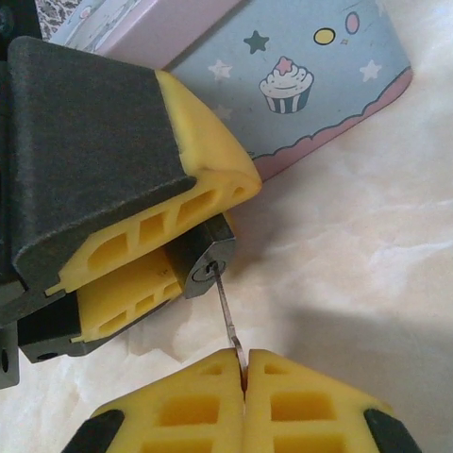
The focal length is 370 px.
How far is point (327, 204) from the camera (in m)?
0.125
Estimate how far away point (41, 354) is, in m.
0.106
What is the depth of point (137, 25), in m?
0.102
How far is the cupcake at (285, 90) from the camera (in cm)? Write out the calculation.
True size ~ 1.7 cm
Opposite edges: (271, 108), (304, 68)
Size in the image = sqrt((304 - 271)**2 + (108 - 68)**2) = 52 px
Depth = focal length * true size / size in the image = 370 * 1.7 / 52 = 12.1 cm
